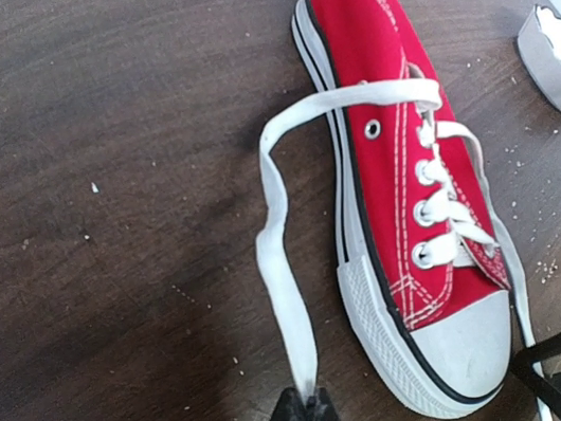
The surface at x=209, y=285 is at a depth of 143 millimeters.
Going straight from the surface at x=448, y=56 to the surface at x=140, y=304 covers 271 millimeters.
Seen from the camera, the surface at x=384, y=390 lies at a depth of 149 millimeters.
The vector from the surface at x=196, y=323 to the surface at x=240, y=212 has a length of 52 millimeters.
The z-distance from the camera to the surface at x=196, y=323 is 137 millimeters.
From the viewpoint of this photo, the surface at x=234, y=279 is 147 millimeters away.
